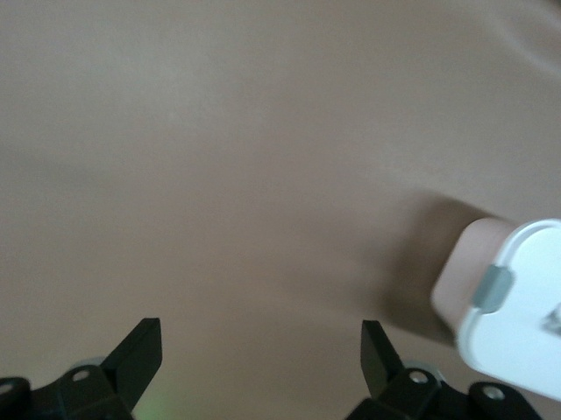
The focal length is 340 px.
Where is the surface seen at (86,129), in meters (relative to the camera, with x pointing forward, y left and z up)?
(0.538, 0.314, 0.134)

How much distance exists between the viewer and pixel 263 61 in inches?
20.98

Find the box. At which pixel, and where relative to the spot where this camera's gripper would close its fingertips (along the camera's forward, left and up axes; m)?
(517, 306), offset (0.303, -0.337, -0.067)

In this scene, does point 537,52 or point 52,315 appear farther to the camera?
point 52,315

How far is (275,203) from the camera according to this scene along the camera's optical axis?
572mm

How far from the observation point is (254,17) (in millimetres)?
521

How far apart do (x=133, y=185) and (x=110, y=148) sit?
69mm

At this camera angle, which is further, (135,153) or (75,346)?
(75,346)

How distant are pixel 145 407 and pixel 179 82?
22.81 inches

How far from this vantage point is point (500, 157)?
57.1 centimetres

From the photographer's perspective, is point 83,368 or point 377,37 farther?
point 377,37

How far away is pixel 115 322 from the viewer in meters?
0.595

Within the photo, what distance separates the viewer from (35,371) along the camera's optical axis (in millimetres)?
603

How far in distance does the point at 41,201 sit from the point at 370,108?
1.837 ft

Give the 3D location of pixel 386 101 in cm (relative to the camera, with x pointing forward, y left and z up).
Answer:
(55.0, -16.8, 18.3)

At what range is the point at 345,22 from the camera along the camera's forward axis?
20.79 inches

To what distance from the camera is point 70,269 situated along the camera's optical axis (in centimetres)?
57.5

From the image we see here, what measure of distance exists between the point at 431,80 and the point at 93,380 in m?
0.598
